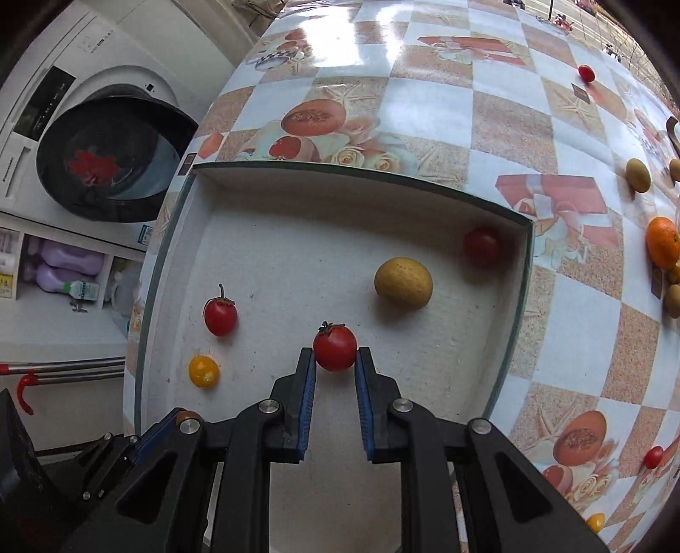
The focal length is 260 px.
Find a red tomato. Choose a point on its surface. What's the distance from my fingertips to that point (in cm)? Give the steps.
Where the fingertips would meet: at (335, 362), depth ≈ 12.9 cm
Red tomato: at (334, 346), depth ≈ 11.8 cm
Ahead = object depth - fingertip depth = 11.8 - 12.9 = -1.1 cm
Right of the fingertips ≈ -0.1 cm
Down from the fingertips ≈ -1.1 cm
Distance = √(ahead² + right² + down²) = √((-1.1)² + (-0.1)² + (-1.1)²) = 1.6 cm
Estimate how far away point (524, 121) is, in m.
0.119
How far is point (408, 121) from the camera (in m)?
0.145
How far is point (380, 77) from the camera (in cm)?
15.5
